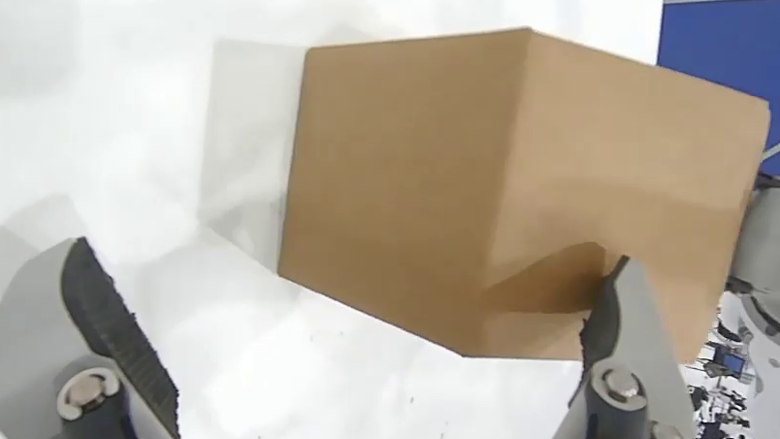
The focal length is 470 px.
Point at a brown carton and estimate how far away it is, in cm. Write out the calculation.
Location: (469, 184)
Edges: (462, 352), (553, 38)
Size in the image = sqrt((553 - 462)**2 + (352 - 38)**2) = 327 px
Actual size ~ 8.1 cm
Depth = focal length * actual size / size in the image = 470 * 8.1 / 327 = 11.6 cm
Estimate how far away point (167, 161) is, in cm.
13.2
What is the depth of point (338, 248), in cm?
14.9
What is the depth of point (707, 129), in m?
0.137
